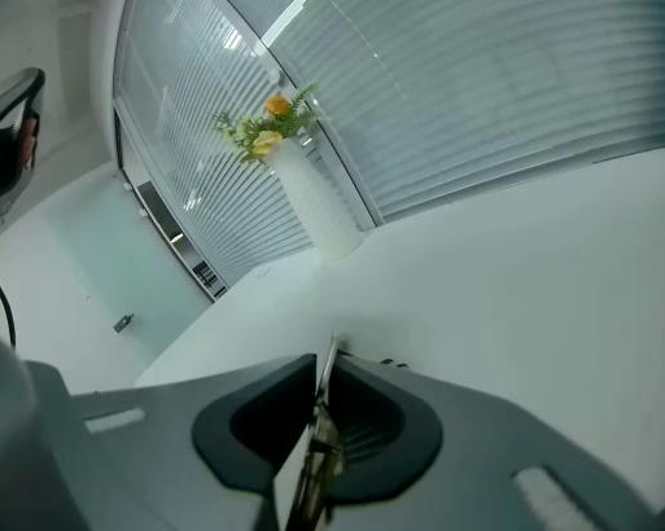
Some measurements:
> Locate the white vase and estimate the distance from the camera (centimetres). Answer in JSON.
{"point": [324, 214], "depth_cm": 36}
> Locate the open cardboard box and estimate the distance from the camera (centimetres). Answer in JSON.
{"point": null, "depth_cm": null}
